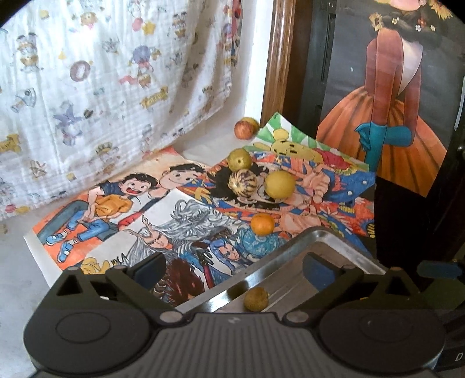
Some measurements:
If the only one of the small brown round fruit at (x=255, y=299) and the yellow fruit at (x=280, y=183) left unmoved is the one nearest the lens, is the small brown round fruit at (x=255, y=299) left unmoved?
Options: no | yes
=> yes
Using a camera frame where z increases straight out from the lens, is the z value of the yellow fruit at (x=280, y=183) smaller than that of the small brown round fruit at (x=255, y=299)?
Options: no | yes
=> no
